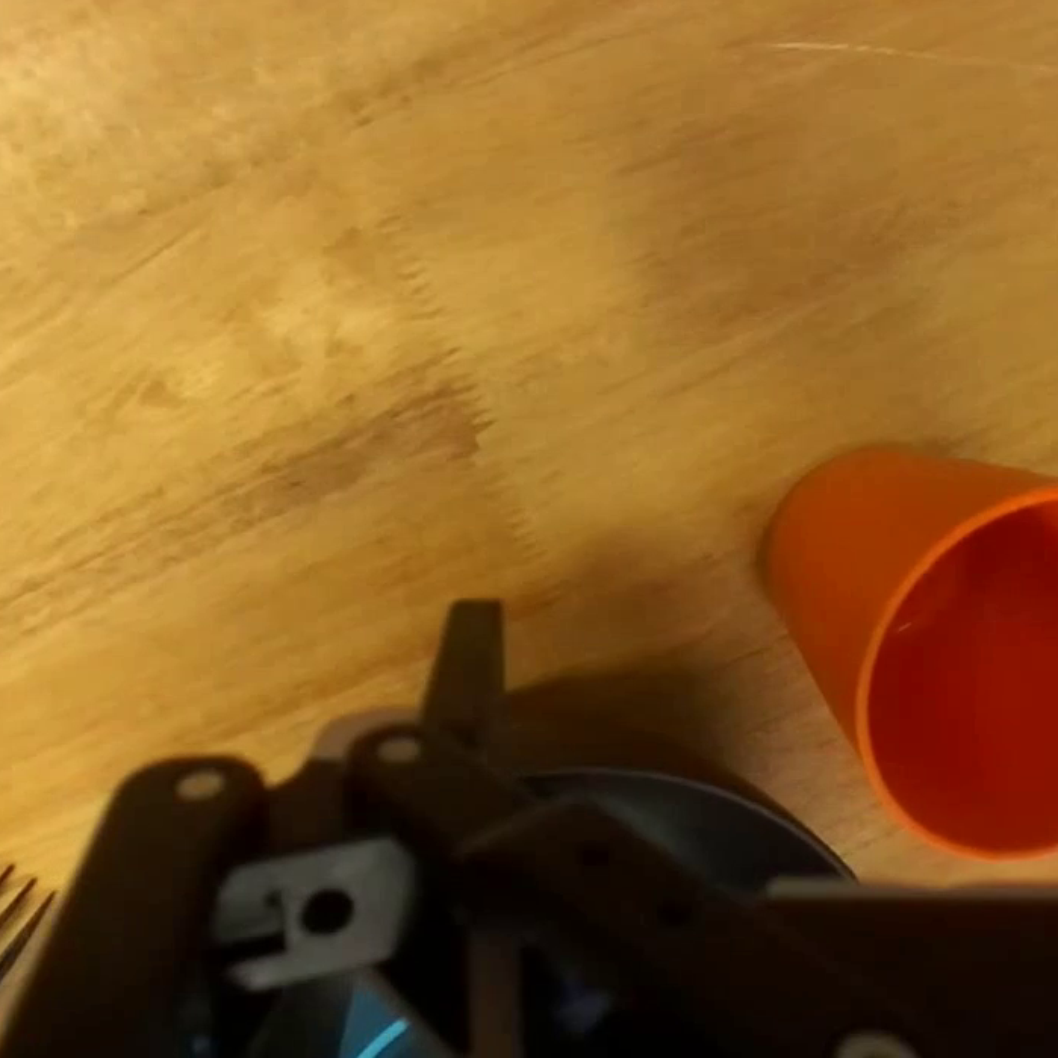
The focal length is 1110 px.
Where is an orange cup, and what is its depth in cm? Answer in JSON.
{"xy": [978, 722], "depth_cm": 25.6}
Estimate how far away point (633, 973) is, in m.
0.079
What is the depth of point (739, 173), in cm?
26.0
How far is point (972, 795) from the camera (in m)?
0.235
